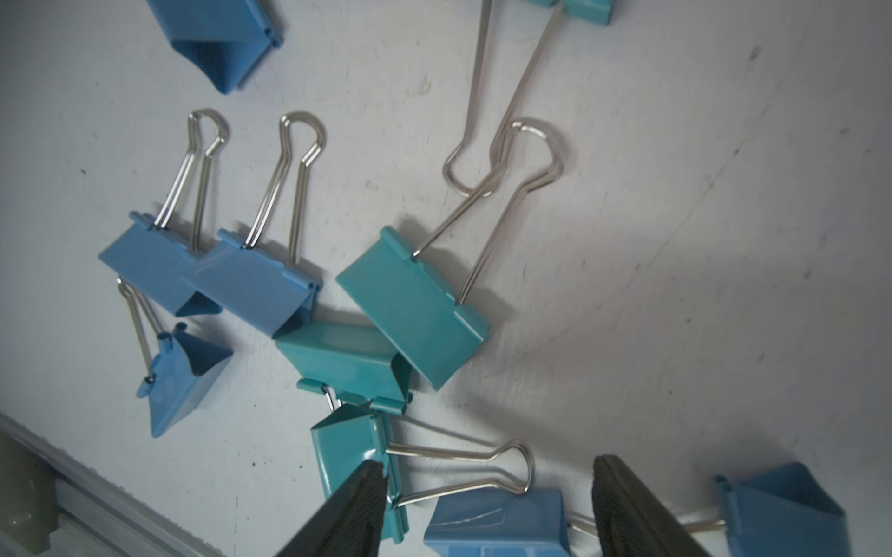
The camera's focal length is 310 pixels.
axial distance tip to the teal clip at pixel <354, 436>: 1.7 cm
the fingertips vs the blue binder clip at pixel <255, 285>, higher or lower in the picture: Lower
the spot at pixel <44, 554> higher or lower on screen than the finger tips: Lower
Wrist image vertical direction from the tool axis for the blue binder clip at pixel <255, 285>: Up
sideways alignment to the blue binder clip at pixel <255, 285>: Left by 8.5 cm
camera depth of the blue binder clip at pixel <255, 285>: 12.2 cm
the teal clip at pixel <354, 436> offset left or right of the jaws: Left by 4.3 cm
